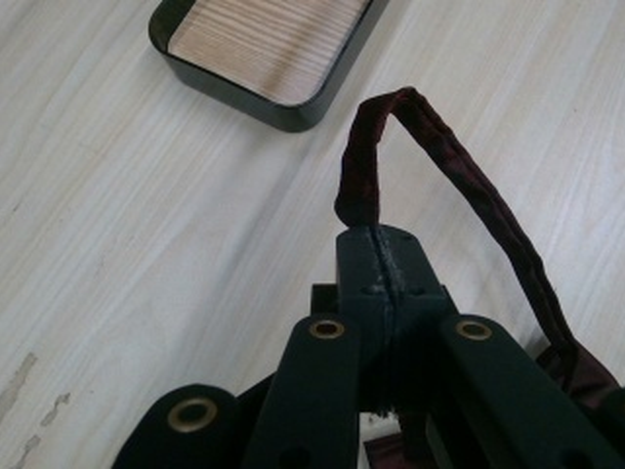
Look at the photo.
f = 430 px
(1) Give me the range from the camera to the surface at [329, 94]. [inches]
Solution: Close to 8.7 inches.
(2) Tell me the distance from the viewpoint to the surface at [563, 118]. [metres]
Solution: Close to 0.230 metres.
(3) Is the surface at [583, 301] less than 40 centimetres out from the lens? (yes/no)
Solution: yes
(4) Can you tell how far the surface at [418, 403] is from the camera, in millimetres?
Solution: 82 millimetres.
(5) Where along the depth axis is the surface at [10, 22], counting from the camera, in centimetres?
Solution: The camera is 26.0 centimetres from the surface at [10, 22].
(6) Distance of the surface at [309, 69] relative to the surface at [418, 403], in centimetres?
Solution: approx 19.8 centimetres
